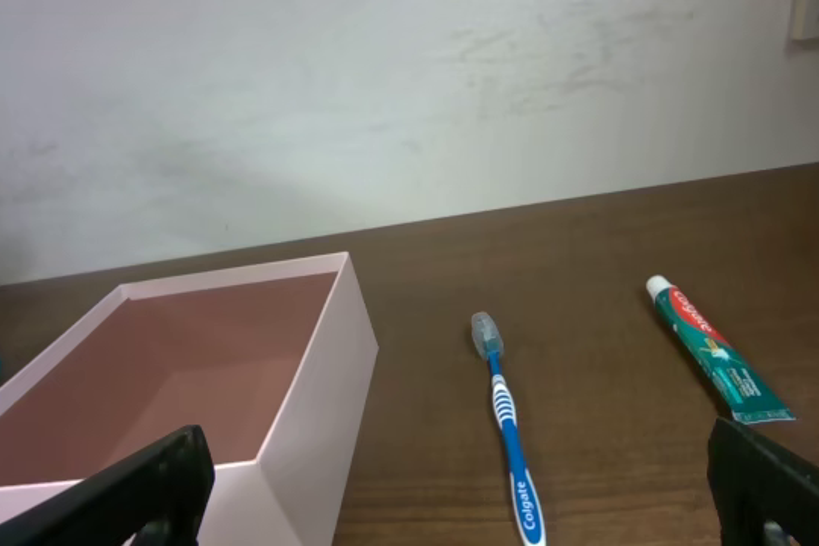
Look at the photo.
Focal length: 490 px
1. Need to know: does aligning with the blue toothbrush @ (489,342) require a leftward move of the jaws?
nope
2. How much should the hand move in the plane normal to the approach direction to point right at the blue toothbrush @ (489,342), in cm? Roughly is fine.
right: 3 centimetres; down: 13 centimetres
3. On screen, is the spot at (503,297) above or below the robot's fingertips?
above
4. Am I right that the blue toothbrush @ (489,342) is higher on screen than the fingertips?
yep
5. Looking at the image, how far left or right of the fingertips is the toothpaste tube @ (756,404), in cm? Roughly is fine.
right: 18 centimetres
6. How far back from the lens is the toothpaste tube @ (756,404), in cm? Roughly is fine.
around 28 centimetres
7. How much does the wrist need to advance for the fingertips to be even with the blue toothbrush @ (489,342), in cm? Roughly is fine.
around 24 centimetres
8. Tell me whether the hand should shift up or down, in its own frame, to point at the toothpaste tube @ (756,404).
down
